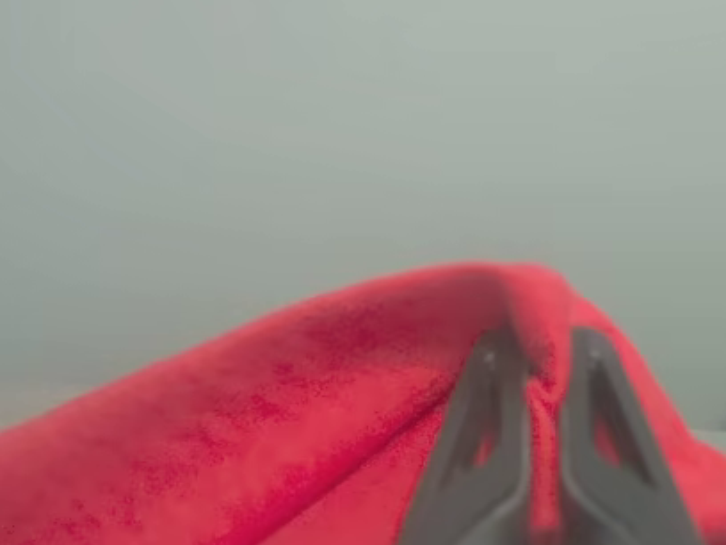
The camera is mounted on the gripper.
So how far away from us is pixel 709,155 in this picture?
59.4 cm
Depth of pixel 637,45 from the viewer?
55.8 cm
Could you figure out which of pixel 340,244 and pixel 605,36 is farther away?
pixel 340,244
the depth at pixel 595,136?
59.1 cm
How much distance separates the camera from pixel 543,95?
57.9 cm
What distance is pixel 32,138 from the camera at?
61.3 cm
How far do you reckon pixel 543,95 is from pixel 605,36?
5.6 cm
